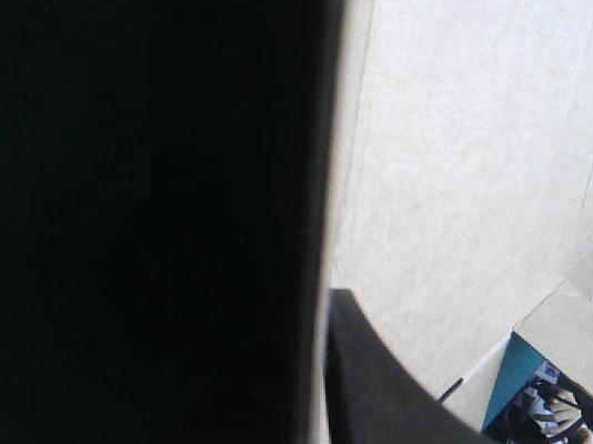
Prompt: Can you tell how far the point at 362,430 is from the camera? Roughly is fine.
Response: ~7cm

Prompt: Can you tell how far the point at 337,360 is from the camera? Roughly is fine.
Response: ~9cm

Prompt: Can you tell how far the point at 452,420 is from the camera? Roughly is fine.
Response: ~7cm

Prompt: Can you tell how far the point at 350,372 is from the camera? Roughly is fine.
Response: ~9cm

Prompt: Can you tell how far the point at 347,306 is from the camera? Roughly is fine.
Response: ~11cm

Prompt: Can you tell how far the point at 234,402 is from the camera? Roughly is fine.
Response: ~8cm

